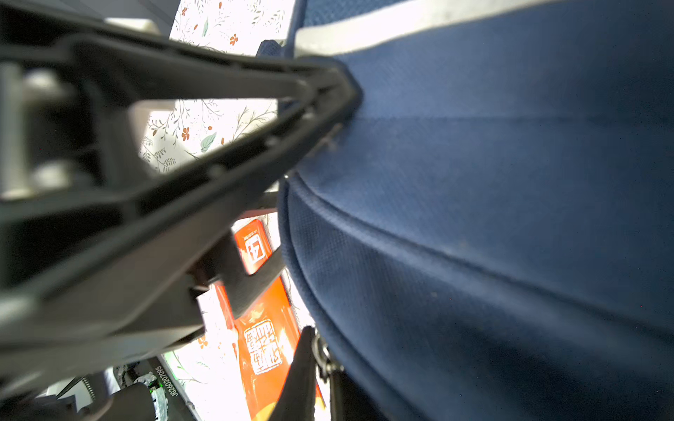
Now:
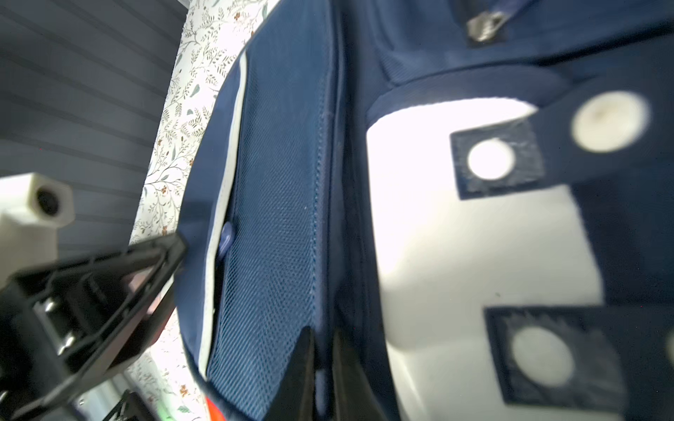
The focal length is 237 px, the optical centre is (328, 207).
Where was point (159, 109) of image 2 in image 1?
out of view
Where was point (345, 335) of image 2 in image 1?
moved
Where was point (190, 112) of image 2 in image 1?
out of view
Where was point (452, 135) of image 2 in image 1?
out of view
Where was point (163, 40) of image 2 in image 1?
out of view
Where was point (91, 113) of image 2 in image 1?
out of view
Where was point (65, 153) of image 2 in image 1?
out of view
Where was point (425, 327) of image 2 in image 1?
out of view
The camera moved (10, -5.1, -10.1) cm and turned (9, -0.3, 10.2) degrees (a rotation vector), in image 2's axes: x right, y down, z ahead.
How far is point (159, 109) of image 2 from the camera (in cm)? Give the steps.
In image 1: out of view, so can't triangulate
Estimated depth ≈ 52.5 cm
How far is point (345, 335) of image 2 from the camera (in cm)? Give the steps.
In image 1: it moved, so can't triangulate
Estimated depth ≈ 7.9 cm
